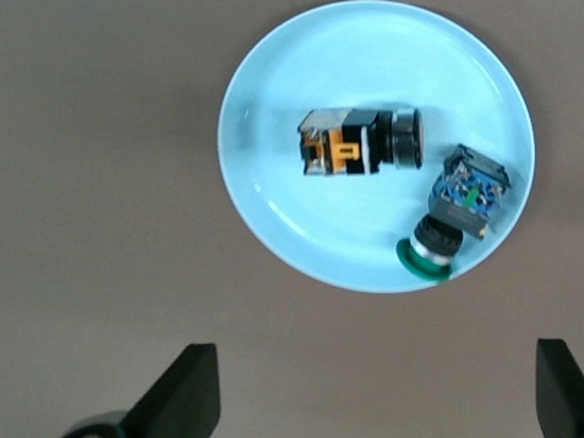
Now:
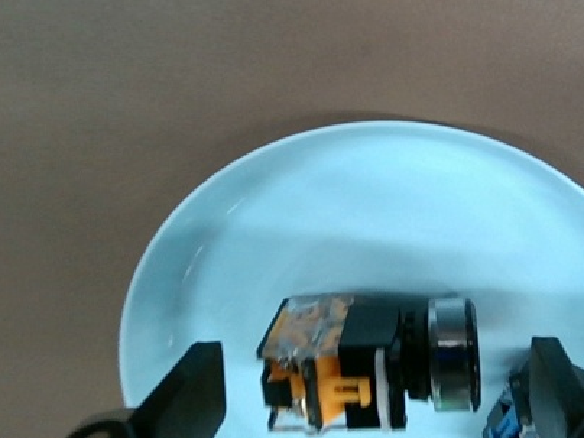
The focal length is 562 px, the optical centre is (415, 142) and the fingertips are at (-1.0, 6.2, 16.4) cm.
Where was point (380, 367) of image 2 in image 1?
[364, 137]
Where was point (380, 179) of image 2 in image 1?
[367, 38]
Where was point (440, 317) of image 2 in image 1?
[399, 117]
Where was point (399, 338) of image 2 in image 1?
[375, 123]
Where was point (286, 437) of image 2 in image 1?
[313, 179]
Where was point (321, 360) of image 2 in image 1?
[332, 132]
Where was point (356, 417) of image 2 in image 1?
[351, 167]
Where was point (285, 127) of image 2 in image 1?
[311, 4]
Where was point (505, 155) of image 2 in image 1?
[442, 25]
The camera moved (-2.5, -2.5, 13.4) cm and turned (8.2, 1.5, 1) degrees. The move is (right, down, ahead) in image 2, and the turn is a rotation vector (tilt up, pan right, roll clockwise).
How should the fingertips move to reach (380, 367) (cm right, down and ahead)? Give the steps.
In image 1: (364, 137)
Lens distortion: small
Corrected for the turn = (364, 137) rotated by (-8.2, -1.5, -1) degrees = (349, 219)
Shift in y = 219 - 367 = -148 px
Pixels from centre = 219 - 142 = 77 px
Depth = (focal length · move down - pixels from centre · move ahead) / shift = (562 · (-2.5) - 77 · 13.4) / (-148) = (-1405 - 1031.8) / (-148) = -2436.8 / (-148) = 16.5 cm
Right of the camera = (x - centre x) · depth / focal length = (380 - 415) · 16.5 / 562 = -1.0 cm
Down from the camera = (y - centre y) · depth / focal length = (367 - 142) · 16.5 / 562 = 6.6 cm
From the fingertips = (right, down, depth) - fingertips = (-1.0, 6.6, 16.5) - (-1.0, 6.2, 16.4) = (0.0, 0.4, 0.1) cm
If I closed now, would that point be between the fingertips? yes
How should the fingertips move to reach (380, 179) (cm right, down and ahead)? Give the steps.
In image 1: (367, 38)
Lens distortion: small
Corrected for the turn = (367, 38) rotated by (-8.2, -1.5, -1) degrees = (352, 120)
Shift in y = 120 - 179 = -59 px
Pixels from centre = 120 - 142 = -22 px
Depth = (focal length · move down - pixels from centre · move ahead) / shift = (562 · (-2.5) - (-22) · 13.4) / (-59) = (-1405 - (-294.8)) / (-59) = -1110.2 / (-59) = 18.8 cm
Right of the camera = (x - centre x) · depth / focal length = (380 - 415) · 18.8 / 562 = -1.2 cm
Down from the camera = (y - centre y) · depth / focal length = (179 - 142) · 18.8 / 562 = 1.2 cm
From the fingertips = (right, down, depth) - fingertips = (-1.2, 1.2, 18.8) - (-1.0, 6.2, 16.4) = (-0.2, -5.0, 2.4) cm
If I closed now, would that point be between the fingertips? no
